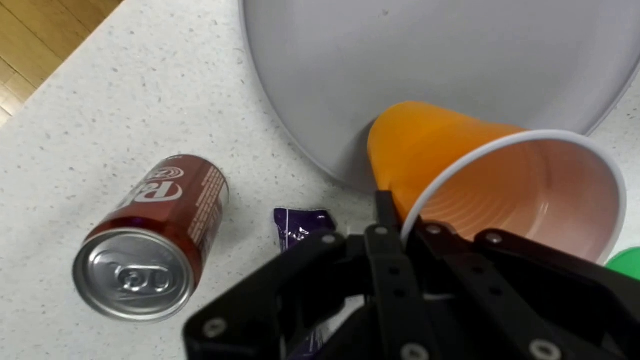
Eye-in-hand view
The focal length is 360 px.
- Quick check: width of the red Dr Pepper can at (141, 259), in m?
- approximately 0.050 meters
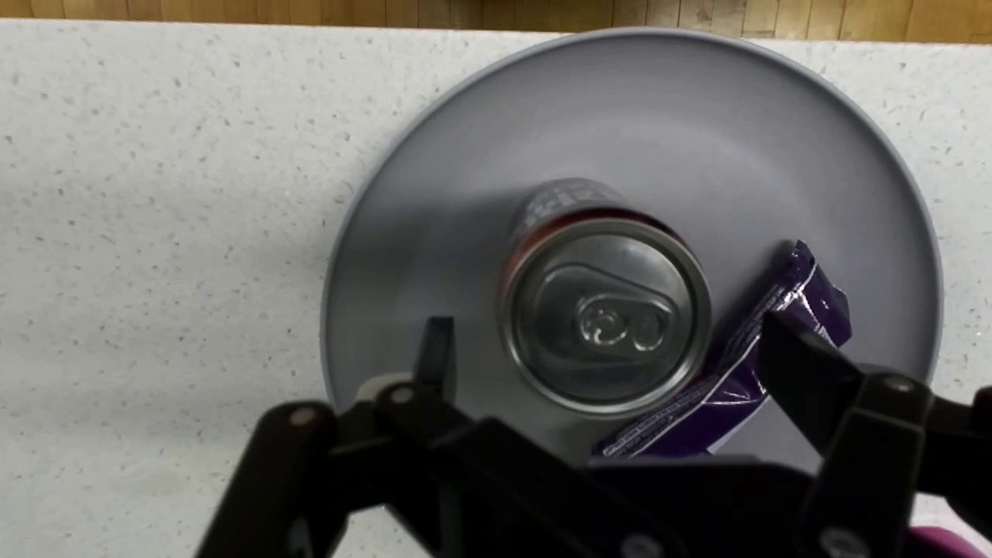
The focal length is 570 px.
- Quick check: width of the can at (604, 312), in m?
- approximately 0.056 meters
